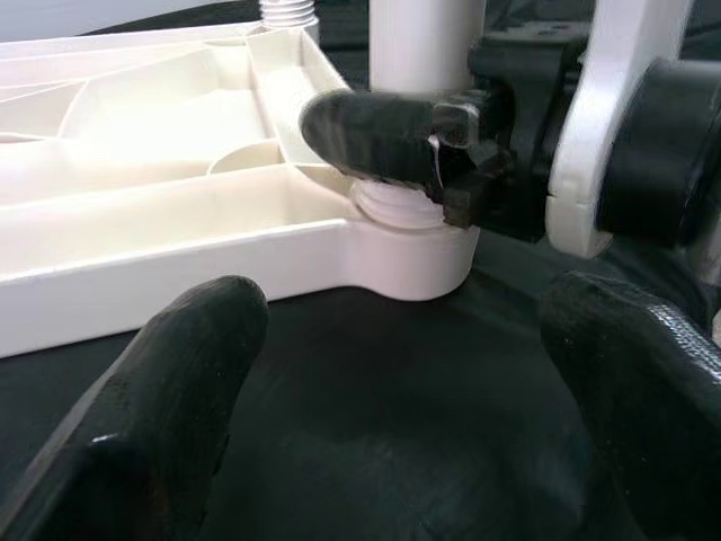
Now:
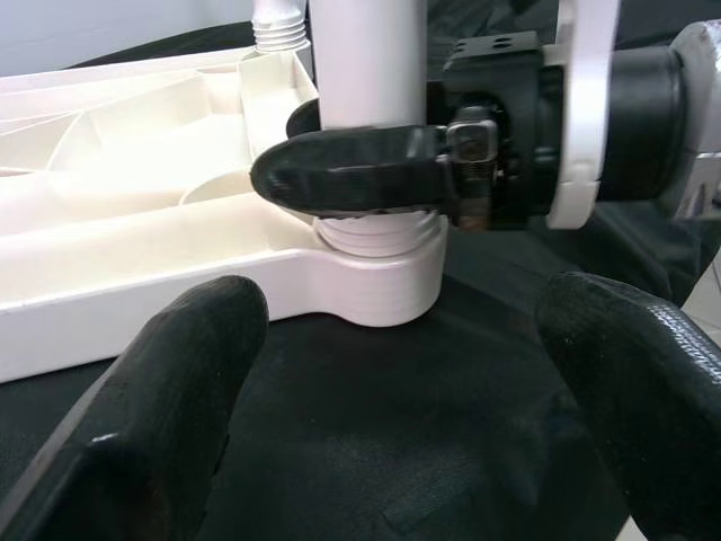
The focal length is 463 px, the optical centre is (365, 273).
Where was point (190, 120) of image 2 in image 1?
[198, 93]
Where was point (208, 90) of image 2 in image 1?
[217, 64]
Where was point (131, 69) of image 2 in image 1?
[136, 39]
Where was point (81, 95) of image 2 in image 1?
[85, 63]
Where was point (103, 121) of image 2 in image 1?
[110, 91]
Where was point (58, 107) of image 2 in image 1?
[60, 75]
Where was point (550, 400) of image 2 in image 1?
hidden
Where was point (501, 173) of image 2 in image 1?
moved
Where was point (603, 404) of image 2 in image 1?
on the gripper
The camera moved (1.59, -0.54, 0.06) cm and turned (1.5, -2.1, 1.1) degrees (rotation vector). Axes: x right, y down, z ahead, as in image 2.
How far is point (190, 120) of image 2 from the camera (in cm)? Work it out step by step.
Match in image 1: (198, 93)
Lens distortion: small
Corrected for the turn = (198, 93) rotated by (-1.5, 2.1, -1.1) degrees = (215, 112)
Shift in x = 215 - 190 = 25 px
Pixels from centre = 215 - 365 = -150 px
Depth = (focal length * move right - pixels from centre * move ahead) / shift = (463 * 1.59 - (-150) * 0.06) / 25 = (736.17 - (-9)) / 25 = 745.17 / 25 = 29.8 cm
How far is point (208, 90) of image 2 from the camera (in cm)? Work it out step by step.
Match in image 1: (217, 64)
Lens distortion: small
Corrected for the turn = (217, 64) rotated by (-1.5, 2.1, -1.1) degrees = (233, 83)
Shift in x = 233 - 208 = 25 px
Pixels from centre = 233 - 365 = -132 px
Depth = (focal length * move right - pixels from centre * move ahead) / shift = (463 * 1.59 - (-132) * 0.06) / 25 = (736.17 - (-7.92)) / 25 = 744.09 / 25 = 29.8 cm
